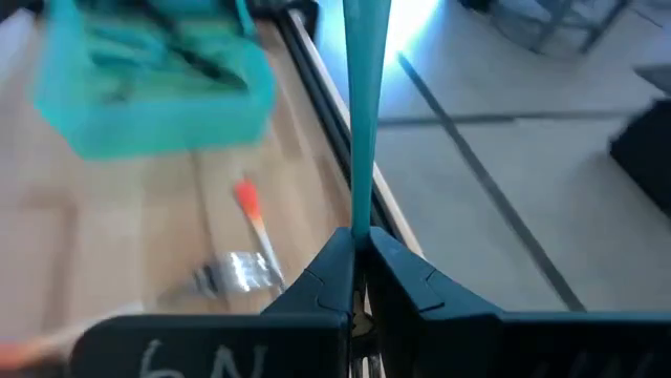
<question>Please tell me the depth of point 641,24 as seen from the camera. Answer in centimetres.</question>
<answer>around 357.4 centimetres</answer>
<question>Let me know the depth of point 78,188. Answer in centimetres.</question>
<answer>around 28.3 centimetres</answer>
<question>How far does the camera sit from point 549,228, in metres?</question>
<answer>around 1.548 metres</answer>
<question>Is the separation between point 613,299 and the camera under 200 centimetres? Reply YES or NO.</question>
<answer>YES</answer>
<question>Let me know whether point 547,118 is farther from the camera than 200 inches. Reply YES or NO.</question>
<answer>NO</answer>
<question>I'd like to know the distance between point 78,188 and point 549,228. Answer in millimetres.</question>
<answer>around 1754 millimetres</answer>
